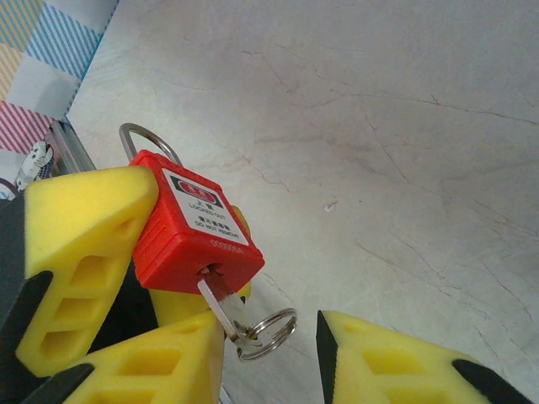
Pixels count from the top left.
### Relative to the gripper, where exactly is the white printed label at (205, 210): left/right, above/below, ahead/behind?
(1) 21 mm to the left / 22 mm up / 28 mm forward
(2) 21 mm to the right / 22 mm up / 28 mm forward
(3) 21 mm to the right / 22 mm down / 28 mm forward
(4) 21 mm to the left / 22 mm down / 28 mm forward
1

